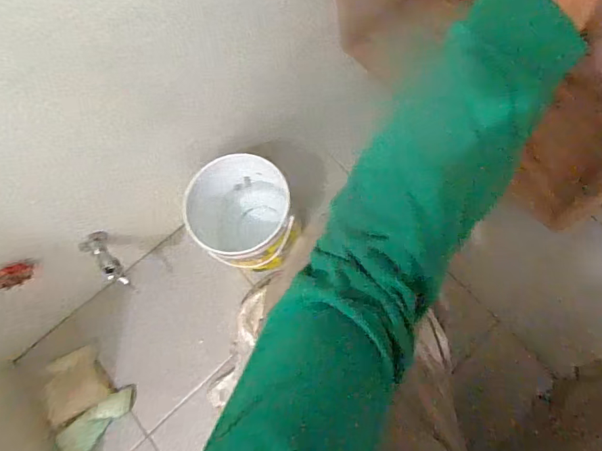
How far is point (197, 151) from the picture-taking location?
903 mm

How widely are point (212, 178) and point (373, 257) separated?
540 millimetres

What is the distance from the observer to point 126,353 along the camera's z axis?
2.877ft

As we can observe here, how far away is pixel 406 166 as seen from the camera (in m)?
0.273

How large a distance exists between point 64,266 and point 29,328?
11.8 centimetres

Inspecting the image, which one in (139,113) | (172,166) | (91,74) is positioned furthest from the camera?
(172,166)

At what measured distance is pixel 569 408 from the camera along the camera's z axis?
1.814ft

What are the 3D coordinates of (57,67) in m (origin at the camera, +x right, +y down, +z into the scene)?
(-0.355, -0.237, 0.657)

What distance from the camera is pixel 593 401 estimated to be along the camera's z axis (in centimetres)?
54.3

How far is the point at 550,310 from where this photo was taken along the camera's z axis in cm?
86.2

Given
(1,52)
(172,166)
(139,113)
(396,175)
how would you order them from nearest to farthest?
1. (396,175)
2. (1,52)
3. (139,113)
4. (172,166)

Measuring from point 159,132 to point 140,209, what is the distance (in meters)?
0.153

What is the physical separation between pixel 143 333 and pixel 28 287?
0.214 meters

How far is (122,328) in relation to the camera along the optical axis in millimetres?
892

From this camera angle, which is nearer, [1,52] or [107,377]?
[1,52]

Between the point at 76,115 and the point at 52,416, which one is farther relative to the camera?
the point at 52,416

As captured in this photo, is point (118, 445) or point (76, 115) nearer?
point (76, 115)

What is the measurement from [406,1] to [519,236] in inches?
21.41

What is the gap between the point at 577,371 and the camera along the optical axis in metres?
0.556

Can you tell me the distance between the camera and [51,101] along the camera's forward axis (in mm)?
678

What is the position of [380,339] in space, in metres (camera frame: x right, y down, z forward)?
(0.052, 0.070, 0.277)

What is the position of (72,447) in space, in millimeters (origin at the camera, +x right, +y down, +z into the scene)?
(-378, 368, 824)

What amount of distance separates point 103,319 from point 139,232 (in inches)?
7.17
